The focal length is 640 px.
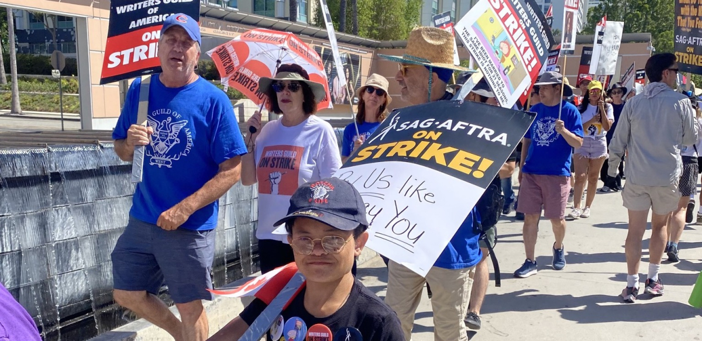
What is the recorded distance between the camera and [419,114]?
115 inches

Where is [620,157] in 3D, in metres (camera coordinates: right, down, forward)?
(2.44, -0.12, 5.77)

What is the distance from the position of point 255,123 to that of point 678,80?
8655mm

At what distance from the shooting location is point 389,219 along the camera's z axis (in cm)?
234

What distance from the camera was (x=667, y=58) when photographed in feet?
17.5

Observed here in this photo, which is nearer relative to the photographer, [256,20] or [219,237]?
[219,237]

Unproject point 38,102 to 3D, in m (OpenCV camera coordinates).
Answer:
(-16.71, -3.66, 34.09)

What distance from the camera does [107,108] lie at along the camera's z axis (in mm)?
18234

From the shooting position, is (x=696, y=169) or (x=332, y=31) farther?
(x=696, y=169)

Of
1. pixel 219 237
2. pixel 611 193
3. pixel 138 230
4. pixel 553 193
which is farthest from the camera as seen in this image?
pixel 611 193

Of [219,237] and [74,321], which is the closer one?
[74,321]

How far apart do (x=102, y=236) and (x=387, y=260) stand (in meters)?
1.91

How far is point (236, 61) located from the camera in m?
4.54

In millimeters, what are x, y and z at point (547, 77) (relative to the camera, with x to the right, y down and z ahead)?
(1933, -916, 6273)

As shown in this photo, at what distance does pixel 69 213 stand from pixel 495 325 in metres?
3.17

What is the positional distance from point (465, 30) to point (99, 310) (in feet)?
9.86

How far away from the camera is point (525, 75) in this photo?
319 centimetres

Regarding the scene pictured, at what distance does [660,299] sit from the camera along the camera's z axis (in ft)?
18.1

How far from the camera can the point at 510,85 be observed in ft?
10.1

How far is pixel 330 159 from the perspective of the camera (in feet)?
12.3

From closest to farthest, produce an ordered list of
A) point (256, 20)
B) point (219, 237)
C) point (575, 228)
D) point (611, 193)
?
1. point (219, 237)
2. point (575, 228)
3. point (611, 193)
4. point (256, 20)

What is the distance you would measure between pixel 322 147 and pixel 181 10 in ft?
4.01

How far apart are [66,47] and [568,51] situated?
5858cm
